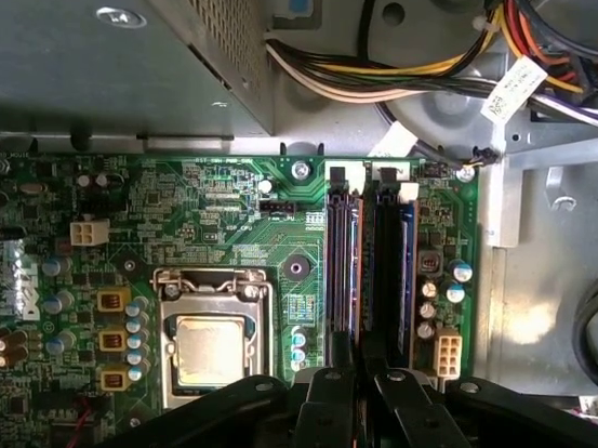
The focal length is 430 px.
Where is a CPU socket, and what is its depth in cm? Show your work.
Location: (215, 313)
Edges: (159, 339), (273, 330)
Size in pixels = √((273 - 159)² + (339 - 330)²) = 114 px
Real size ≈ 5.1 cm
Depth = focal length · real size / size in pixels = 430 · 5.1 / 114 = 19.2 cm
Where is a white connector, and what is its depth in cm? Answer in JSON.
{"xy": [90, 233], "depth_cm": 18.0}
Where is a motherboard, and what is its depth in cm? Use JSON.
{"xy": [145, 281], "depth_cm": 19.3}
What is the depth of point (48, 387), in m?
0.198
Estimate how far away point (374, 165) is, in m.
0.178
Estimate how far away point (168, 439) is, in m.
0.086
